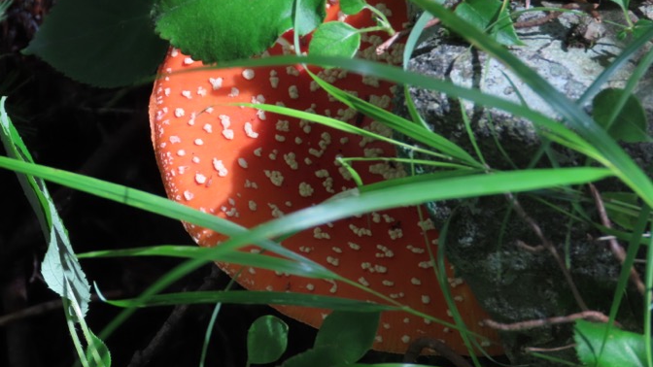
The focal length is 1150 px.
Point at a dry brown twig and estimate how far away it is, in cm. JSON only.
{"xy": [548, 321], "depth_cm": 35.3}
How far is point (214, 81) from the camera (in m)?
0.47
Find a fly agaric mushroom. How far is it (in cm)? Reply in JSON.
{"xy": [307, 172], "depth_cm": 46.2}
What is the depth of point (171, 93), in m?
0.47
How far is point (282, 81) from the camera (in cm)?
46.8
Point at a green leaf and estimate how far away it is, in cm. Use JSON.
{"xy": [47, 215], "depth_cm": 37.1}
